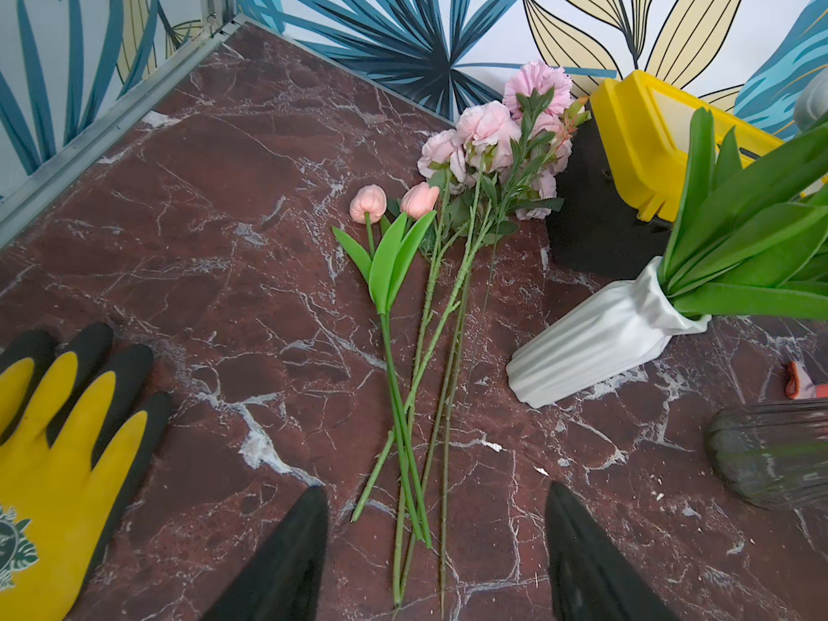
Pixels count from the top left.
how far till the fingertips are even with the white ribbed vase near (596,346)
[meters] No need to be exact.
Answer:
Approximately 0.17 m.
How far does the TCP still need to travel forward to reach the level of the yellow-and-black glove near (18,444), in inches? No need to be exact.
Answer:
It's 4 in.
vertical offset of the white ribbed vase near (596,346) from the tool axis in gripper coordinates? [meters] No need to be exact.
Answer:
Shift 0.08 m down.
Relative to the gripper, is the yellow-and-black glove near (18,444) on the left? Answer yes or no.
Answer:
yes
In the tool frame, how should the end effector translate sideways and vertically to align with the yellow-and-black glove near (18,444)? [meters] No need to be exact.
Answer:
Shift 0.25 m left and 0.09 m down.
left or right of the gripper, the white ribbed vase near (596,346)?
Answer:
That's right.
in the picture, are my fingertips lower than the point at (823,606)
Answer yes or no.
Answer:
No.
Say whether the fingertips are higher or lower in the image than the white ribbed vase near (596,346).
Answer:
The fingertips are lower in the image.
